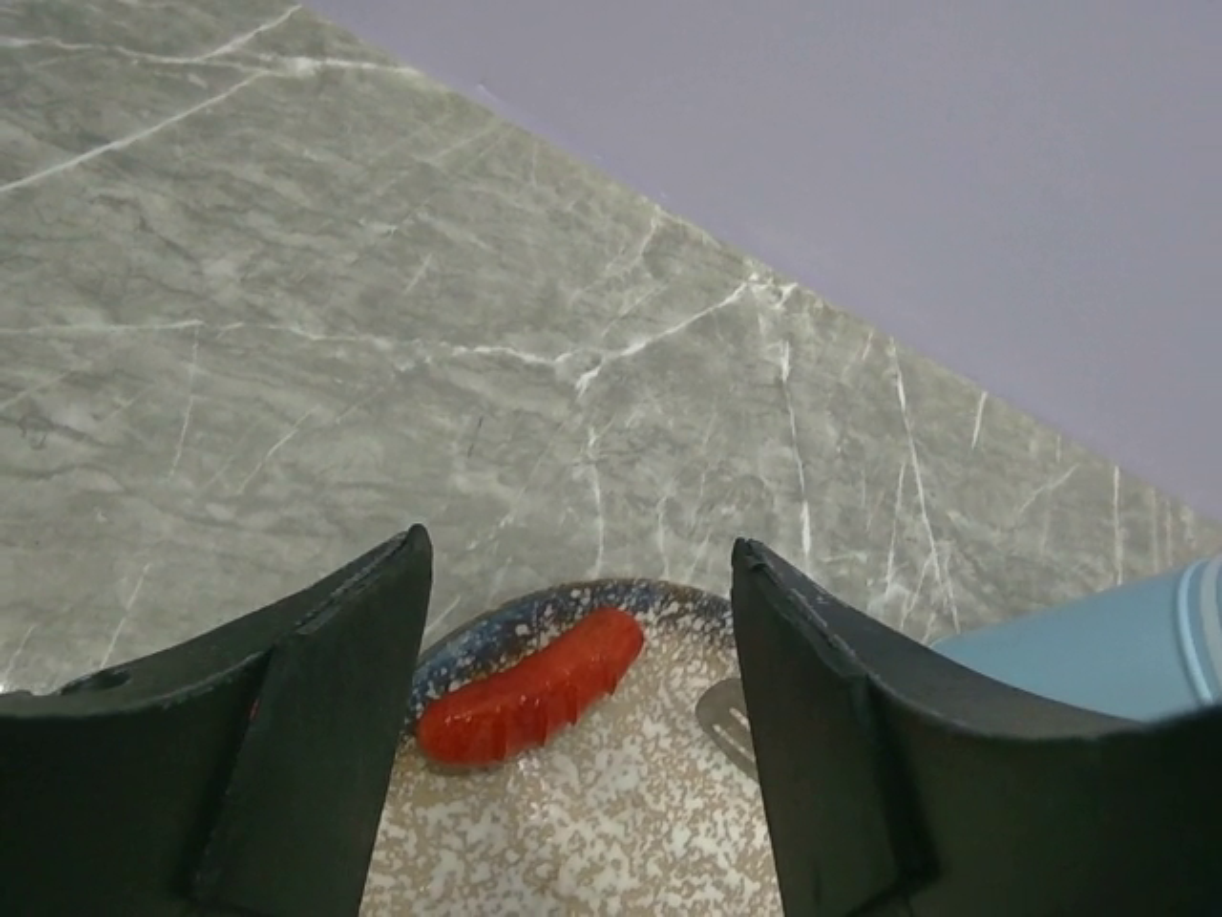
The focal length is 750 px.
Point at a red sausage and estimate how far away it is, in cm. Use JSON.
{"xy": [503, 715], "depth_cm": 25.0}
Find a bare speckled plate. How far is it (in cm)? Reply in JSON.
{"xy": [625, 816], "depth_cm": 28.1}
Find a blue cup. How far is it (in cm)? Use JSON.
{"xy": [1131, 650], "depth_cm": 29.7}
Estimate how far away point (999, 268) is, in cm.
47.4
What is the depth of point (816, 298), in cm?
50.1
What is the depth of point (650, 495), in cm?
36.4
